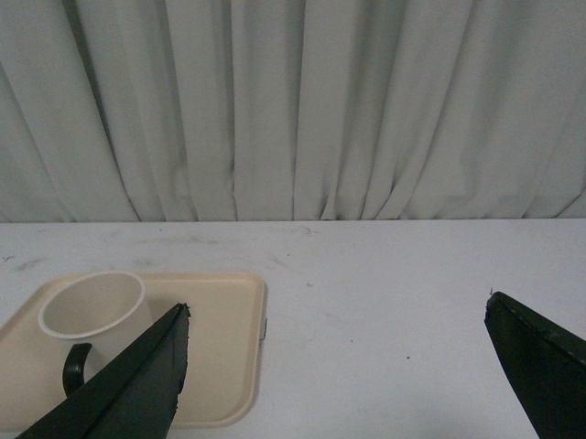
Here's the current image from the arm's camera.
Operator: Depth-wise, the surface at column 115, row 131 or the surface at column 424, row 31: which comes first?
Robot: The surface at column 424, row 31
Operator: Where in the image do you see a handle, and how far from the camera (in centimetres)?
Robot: column 76, row 369, 30 cm
